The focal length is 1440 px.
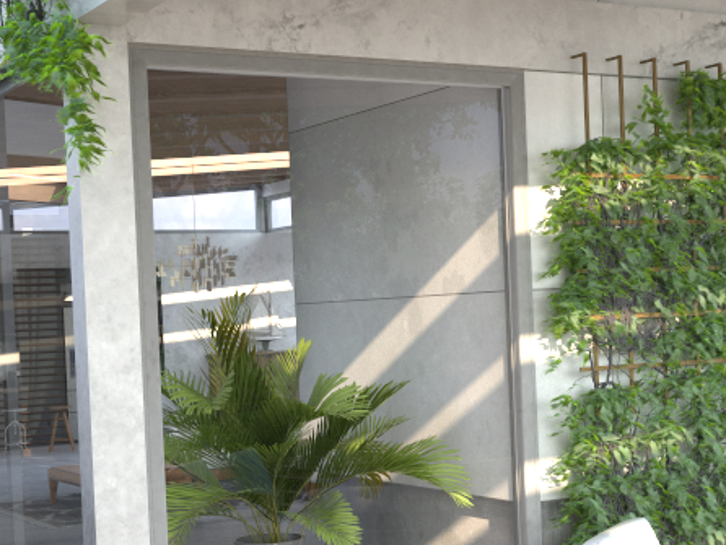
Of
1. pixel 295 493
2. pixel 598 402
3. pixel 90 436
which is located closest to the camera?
pixel 90 436

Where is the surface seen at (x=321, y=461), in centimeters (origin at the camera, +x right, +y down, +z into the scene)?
(-17, 77, 583)

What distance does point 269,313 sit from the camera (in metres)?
5.75

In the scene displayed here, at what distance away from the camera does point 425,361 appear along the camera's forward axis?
20.0ft

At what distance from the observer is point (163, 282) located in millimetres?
5542

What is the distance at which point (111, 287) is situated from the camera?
538cm

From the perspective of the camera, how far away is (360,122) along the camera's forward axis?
5996 mm

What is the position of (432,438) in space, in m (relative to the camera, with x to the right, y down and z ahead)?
(0.29, 0.71, 6.09)

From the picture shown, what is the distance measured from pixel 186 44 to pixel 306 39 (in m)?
0.52

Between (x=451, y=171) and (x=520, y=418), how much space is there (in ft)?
3.68

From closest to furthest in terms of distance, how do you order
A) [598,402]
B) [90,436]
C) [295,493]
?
[90,436] → [295,493] → [598,402]

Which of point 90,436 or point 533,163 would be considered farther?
point 533,163

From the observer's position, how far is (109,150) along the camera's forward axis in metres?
5.04

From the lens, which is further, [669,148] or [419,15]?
[669,148]

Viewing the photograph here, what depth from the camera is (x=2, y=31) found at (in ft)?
17.5

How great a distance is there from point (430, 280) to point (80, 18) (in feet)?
5.94

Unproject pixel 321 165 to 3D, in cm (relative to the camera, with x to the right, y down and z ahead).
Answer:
(-17, -43, 590)

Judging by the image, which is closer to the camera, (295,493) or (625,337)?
(295,493)

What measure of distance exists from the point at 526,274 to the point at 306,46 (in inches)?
55.0

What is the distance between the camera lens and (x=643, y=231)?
20.9 feet

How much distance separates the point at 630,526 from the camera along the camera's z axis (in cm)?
540

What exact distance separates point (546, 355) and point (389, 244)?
92 cm

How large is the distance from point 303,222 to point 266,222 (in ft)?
0.55
